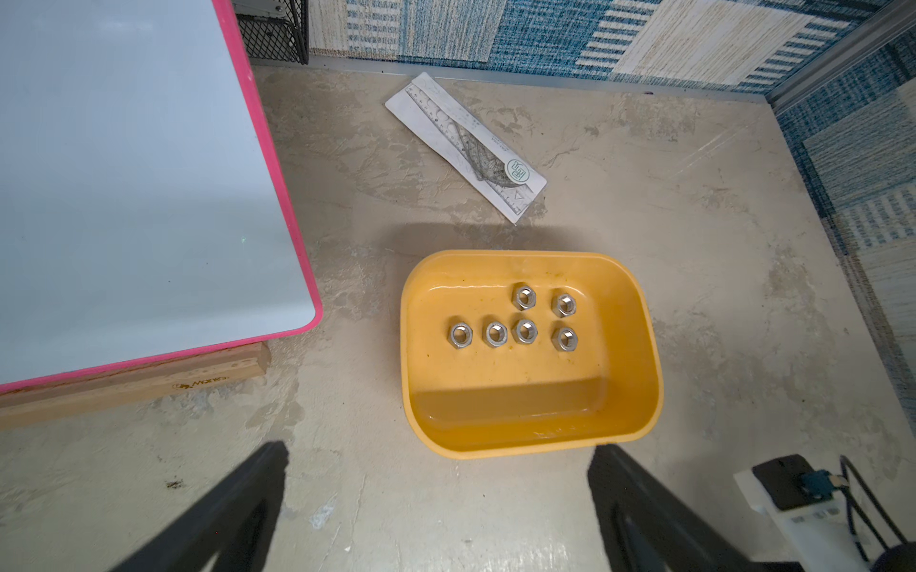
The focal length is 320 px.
Relative to my fingers, the wooden strip is on my left.
The Euclidean distance from the gripper fingertips to the nut at <564, 336> is 0.29 m.
Counting only the direction the gripper points, the shallow yellow-orange plastic storage box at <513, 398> is ahead of the jaw tips by 0.18 m.
Laterally, the shallow yellow-orange plastic storage box lies away from the gripper tips by 0.07 m to the right.
The remaining forward travel before the fingers are even with the wooden strip is 0.10 m.
